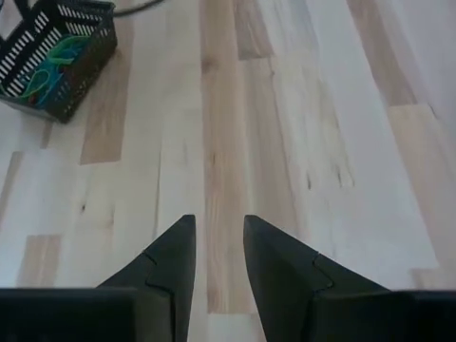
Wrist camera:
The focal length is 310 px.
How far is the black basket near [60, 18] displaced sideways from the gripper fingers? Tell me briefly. About 182 millimetres to the left, I think.
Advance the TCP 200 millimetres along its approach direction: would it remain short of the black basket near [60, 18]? yes
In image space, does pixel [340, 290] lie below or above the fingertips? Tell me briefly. In the 2D image, pixel [340, 290] is below the fingertips.
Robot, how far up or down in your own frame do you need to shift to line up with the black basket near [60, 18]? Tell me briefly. It's 104 millimetres up.
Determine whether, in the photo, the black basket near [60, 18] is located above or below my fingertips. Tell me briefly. In the photo, the black basket near [60, 18] is above the fingertips.
